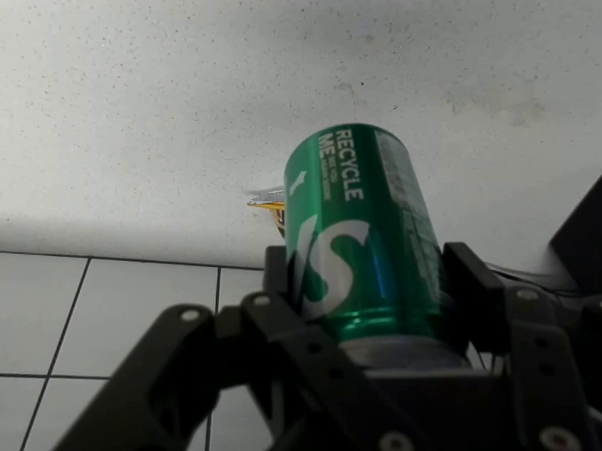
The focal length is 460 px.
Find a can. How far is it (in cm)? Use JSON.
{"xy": [359, 207], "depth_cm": 15.3}
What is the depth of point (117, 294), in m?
0.68
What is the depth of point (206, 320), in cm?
11.4
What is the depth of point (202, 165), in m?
0.61
